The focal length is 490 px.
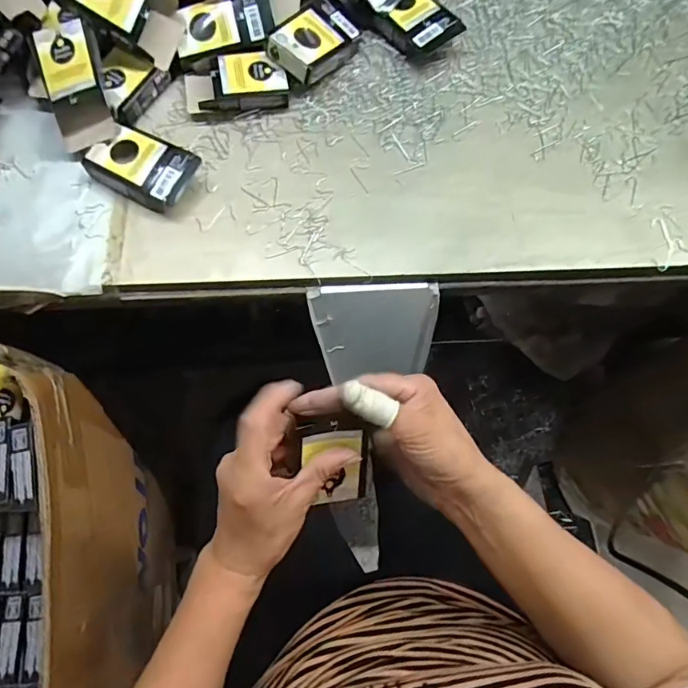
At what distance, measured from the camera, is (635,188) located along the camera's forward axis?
18.06 inches

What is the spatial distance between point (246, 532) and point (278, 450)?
2.52 inches

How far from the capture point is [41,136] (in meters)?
0.48

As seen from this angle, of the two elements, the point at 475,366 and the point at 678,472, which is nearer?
the point at 678,472

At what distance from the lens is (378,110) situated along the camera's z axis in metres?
0.49

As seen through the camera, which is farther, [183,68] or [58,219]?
[183,68]

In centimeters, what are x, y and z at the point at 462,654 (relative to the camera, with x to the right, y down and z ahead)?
(8.2, 21.5, 33.2)

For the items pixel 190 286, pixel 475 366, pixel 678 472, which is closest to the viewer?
pixel 190 286

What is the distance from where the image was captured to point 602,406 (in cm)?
93.7

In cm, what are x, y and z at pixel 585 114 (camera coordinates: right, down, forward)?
(23.6, -22.5, 48.7)

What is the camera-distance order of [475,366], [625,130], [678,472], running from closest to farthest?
[625,130], [678,472], [475,366]

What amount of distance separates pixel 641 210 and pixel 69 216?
0.52m

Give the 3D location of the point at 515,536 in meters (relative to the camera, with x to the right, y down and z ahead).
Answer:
(0.117, 0.132, 0.331)

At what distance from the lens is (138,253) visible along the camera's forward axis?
437 mm

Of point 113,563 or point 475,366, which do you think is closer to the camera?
point 113,563

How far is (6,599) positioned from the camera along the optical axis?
417 mm

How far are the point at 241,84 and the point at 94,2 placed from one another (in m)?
0.14

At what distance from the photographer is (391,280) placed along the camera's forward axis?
17.24 inches

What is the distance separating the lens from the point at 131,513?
0.61 metres

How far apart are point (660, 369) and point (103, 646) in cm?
83.4

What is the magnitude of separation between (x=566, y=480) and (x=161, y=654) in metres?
0.94

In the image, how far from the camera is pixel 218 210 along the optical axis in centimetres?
45.1

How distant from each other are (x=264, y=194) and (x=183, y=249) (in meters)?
0.09
